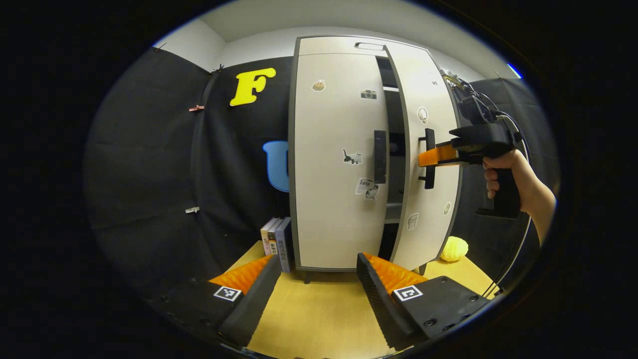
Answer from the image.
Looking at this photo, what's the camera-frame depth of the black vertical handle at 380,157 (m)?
Approximately 0.349m.
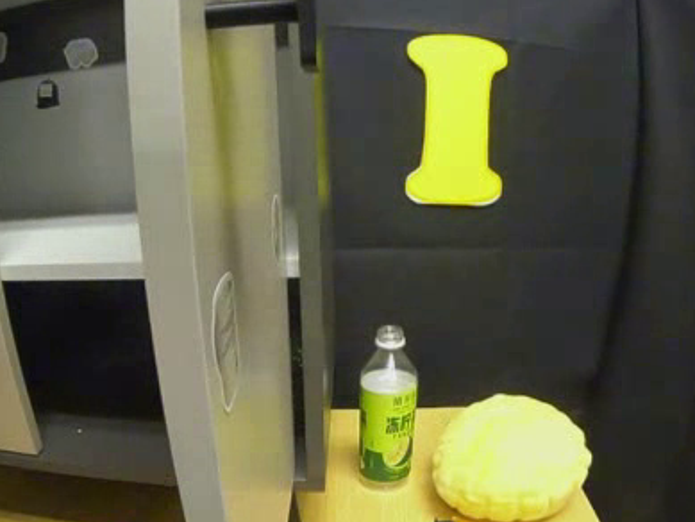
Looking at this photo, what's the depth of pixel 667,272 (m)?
Approximately 0.749m.
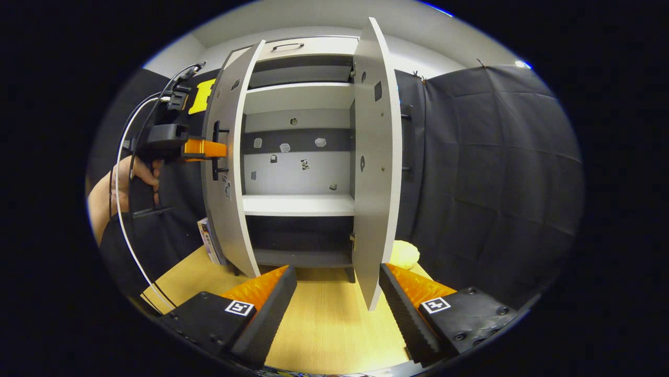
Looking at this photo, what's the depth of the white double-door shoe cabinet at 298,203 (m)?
Approximately 0.522m.
